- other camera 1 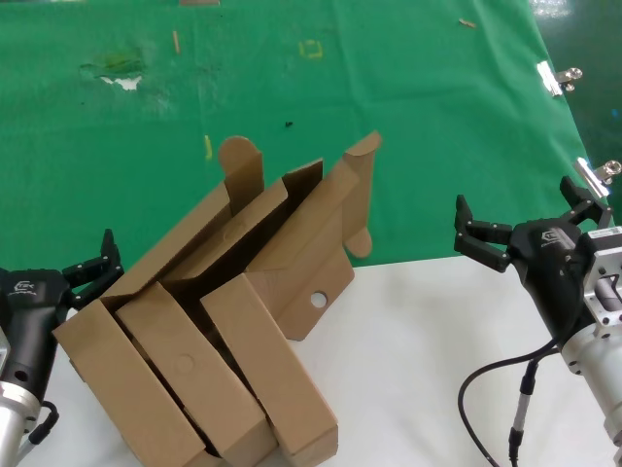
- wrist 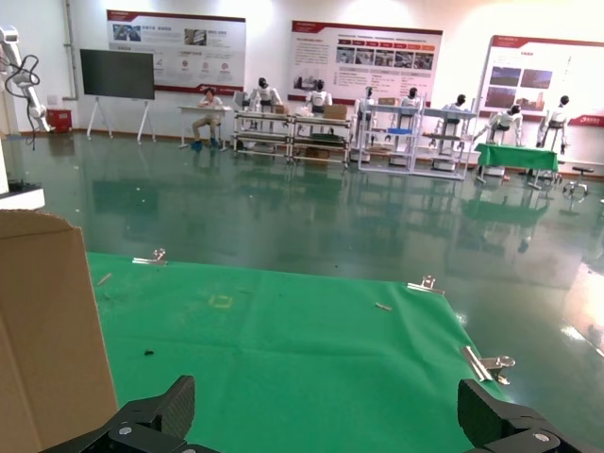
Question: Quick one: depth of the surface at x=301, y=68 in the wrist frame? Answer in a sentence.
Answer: I'd estimate 5.47 m.

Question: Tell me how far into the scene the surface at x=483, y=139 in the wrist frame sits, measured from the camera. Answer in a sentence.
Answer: The camera is 5.33 m from the surface at x=483, y=139 in the wrist frame.

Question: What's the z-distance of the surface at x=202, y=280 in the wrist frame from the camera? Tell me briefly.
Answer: About 0.73 m.

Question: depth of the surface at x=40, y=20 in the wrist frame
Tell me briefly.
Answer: Around 4.83 m.

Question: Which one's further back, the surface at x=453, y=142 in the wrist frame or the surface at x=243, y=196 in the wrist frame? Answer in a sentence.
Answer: That would be the surface at x=453, y=142 in the wrist frame.

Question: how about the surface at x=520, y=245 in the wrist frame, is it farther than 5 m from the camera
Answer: no

